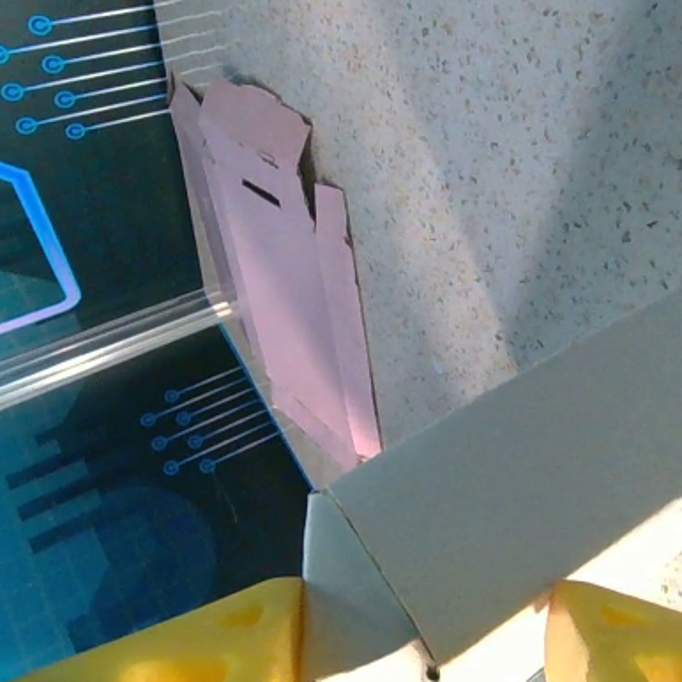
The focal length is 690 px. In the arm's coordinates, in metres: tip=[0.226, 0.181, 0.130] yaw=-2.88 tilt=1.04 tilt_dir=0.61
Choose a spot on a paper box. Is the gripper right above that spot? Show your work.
Paper box: at (564, 477)
Spot straight below the gripper: (433, 619)
Offset right in the picture ≈ -0.003 m
Offset up in the picture ≈ 0.010 m
Picture right, in the arm's axes = (cos(yaw), sin(yaw)) = (cos(-2.88), sin(-2.88)) = (-0.966, -0.259)
Picture up, in the arm's axes = (-sin(yaw), cos(yaw)) = (0.259, -0.966)
Move = offset right × picture right + offset up × picture up = -0.003 × (-0.966, -0.259) + 0.010 × (0.259, -0.966) = (0.005, -0.009) m
Goal = tip + move = (0.226, 0.181) + (0.005, -0.009) = (0.231, 0.172) m
Length of the move = √(0.005² + (-0.009)²) = 0.010 m
Lined up (within 0.02 m)? 0.010 < 0.02, so yes
